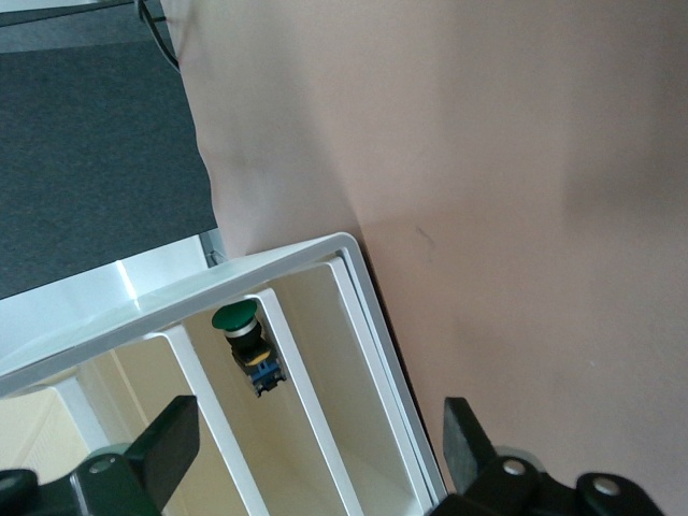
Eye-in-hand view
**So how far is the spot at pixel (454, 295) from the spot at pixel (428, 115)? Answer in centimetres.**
11.4

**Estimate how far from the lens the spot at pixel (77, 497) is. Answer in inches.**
3.7

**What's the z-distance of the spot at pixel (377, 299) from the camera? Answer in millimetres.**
361

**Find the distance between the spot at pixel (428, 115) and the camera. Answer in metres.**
0.237

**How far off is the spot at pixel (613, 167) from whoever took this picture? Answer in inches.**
6.5

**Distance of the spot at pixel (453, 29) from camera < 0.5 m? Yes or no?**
Yes

